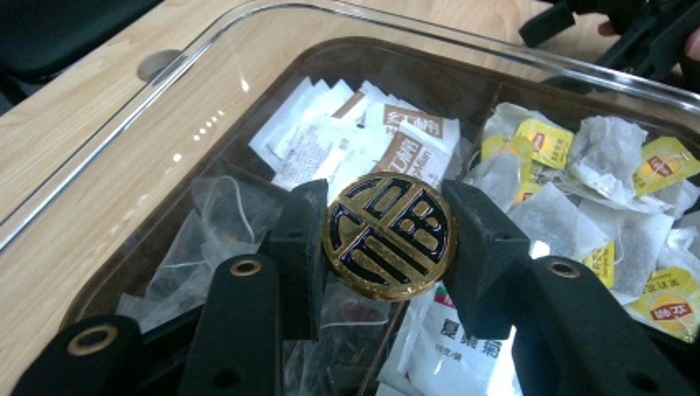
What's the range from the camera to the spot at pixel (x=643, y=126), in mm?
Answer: 196
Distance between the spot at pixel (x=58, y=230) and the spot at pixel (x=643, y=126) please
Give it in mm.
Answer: 377
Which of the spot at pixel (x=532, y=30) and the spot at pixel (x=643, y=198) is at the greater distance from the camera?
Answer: spot at pixel (x=532, y=30)
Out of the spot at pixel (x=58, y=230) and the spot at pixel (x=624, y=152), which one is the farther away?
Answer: spot at pixel (x=58, y=230)
